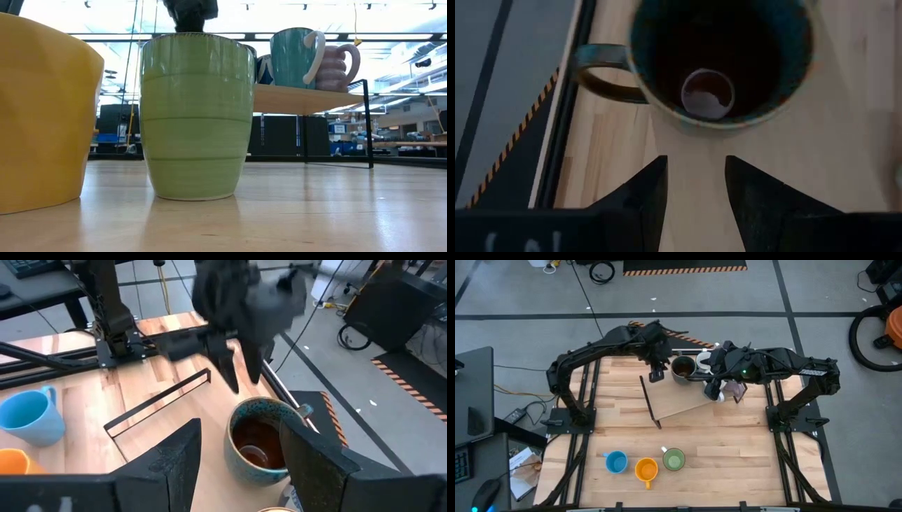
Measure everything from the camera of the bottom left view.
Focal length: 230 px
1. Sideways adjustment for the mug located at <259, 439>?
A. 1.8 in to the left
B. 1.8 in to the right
B
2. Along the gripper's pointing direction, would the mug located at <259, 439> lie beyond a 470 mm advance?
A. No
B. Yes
A
